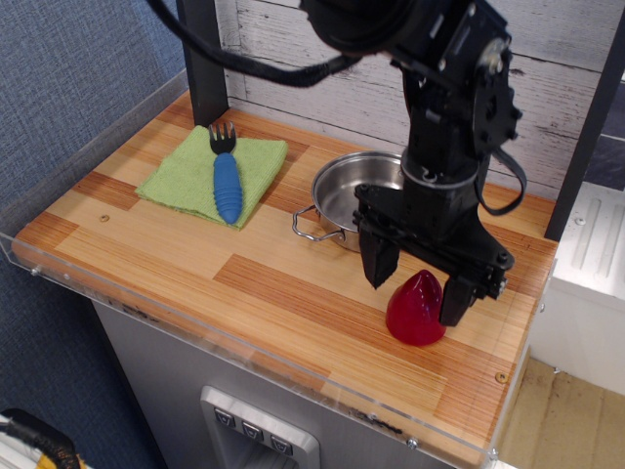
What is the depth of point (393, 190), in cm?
36.2
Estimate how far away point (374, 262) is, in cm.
37.4
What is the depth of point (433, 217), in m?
0.321
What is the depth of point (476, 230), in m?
0.336
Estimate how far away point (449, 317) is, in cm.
35.7
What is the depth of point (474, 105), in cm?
26.1
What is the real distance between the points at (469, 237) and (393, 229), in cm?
5.0
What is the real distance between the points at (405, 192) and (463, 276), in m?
0.057
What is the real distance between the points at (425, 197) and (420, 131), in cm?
3.9
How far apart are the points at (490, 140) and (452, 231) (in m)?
0.065
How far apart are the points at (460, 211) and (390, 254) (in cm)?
6.9
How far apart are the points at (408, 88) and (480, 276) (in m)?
0.112
